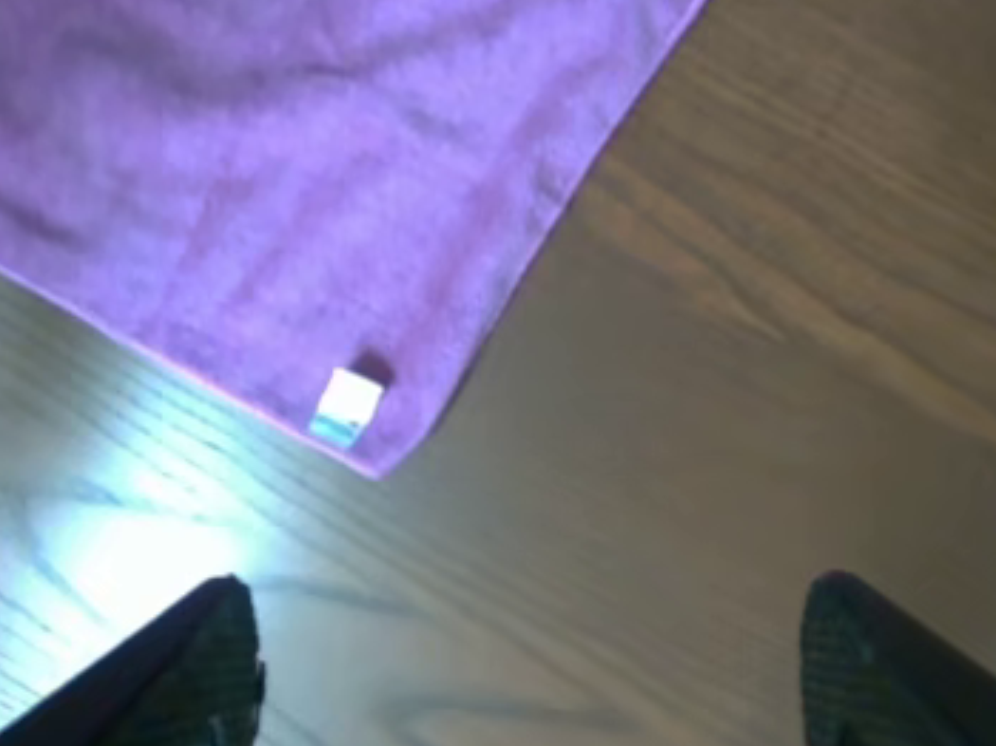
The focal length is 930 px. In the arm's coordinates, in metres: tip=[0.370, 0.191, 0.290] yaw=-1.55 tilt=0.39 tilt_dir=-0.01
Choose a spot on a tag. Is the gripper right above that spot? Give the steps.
Tag: at (351, 394)
Going straight down, the gripper lands at: (514, 359)
Error right in the image ~ -0.069 m
Error up in the image ~ -0.015 m
Image right, in the arm's axes = (cos(yaw), sin(yaw)) = (cos(-1.55), sin(-1.55)) = (0.021, -1.000)
Image up, in the arm's axes = (-sin(yaw), cos(yaw)) = (1.000, 0.021)
Move = error right * image right + error up * image up = -0.069 * (0.021, -1.000) + (-0.015) * (1.000, 0.021) = (-0.016, 0.069) m
Target = tip + move = (0.370, 0.191) + (-0.016, 0.069) = (0.354, 0.260) m
Distance to move = sqrt((-0.016)**2 + 0.069**2) = 0.071 m
Lined up (within 0.02 m)? 0.071 >= 0.02, so no
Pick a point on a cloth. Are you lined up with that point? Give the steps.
Cloth: at (277, 35)
Going straight down, the gripper lands at: (514, 359)
Error right in the image ~ -0.099 m
Error up in the image ~ 0.135 m
Image right, in the arm's axes = (cos(yaw), sin(yaw)) = (cos(-1.55), sin(-1.55)) = (0.021, -1.000)
Image up, in the arm's axes = (-sin(yaw), cos(yaw)) = (1.000, 0.021)
Move = error right * image right + error up * image up = -0.099 * (0.021, -1.000) + 0.135 * (1.000, 0.021) = (0.133, 0.102) m
Target = tip + move = (0.370, 0.191) + (0.133, 0.102) = (0.503, 0.293) m
Distance to move = sqrt(0.133**2 + 0.102**2) = 0.168 m
Lined up (within 0.02 m)? 0.168 >= 0.02, so no
